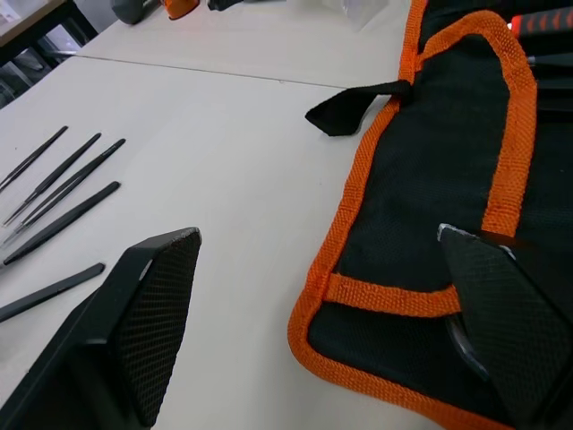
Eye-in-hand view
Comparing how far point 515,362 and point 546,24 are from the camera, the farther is point 546,24.
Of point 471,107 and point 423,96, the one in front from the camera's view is point 471,107.
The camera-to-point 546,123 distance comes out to 13 centimeters.
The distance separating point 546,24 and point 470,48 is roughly 3 centimeters.
